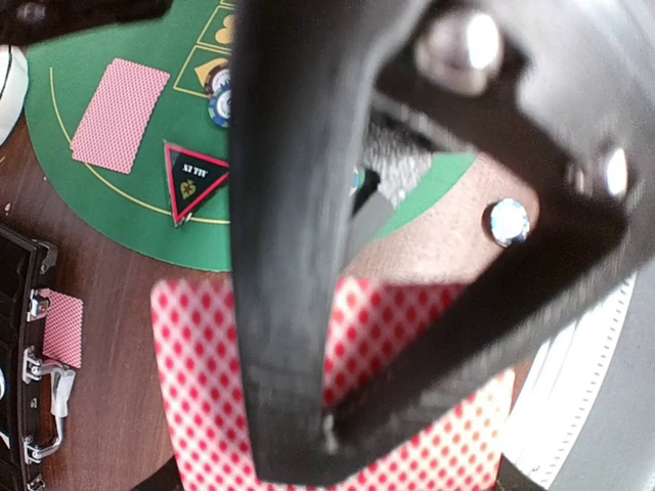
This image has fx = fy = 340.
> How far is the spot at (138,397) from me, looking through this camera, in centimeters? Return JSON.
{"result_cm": 24.3}
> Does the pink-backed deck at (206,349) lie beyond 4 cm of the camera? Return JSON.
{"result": true}
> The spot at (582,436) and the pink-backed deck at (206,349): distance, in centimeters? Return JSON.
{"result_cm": 45.8}
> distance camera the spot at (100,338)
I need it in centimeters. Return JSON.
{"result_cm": 23.6}
